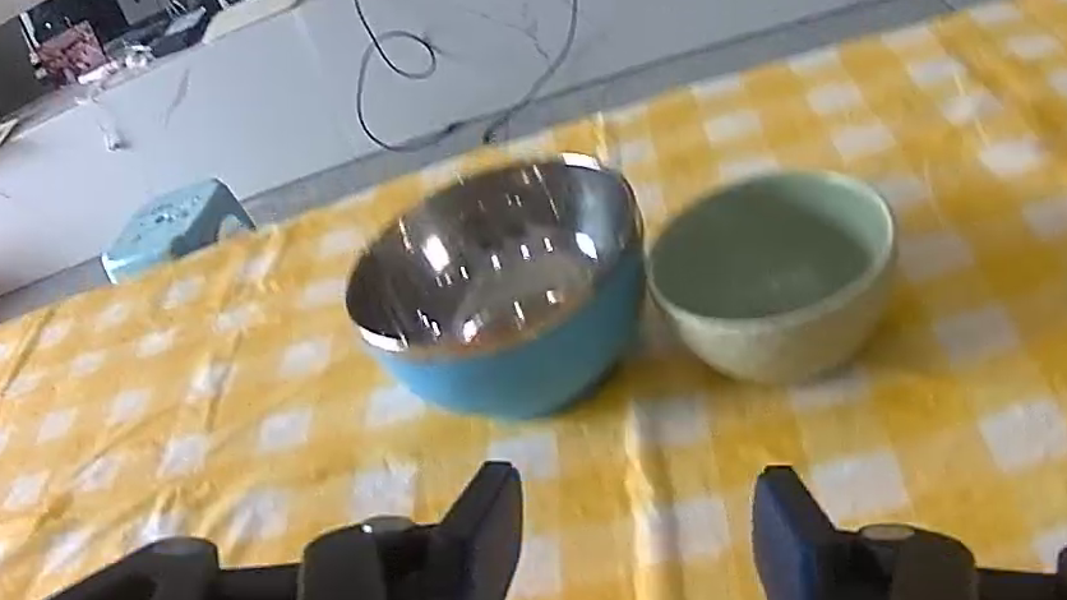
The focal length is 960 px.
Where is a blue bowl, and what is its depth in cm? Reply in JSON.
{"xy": [432, 300], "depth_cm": 40.3}
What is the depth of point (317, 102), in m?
1.560
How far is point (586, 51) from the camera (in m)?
1.574
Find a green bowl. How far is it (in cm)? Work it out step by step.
Position in the image: (771, 277)
Opposite edges: (650, 278), (890, 278)
Size in the image = 890 - 650 = 240 px
True size ≈ 9.1 cm
Distance = focal length × true size / size in the image = 960 × 9.1 / 240 = 36.4 cm
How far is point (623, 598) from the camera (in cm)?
30.7
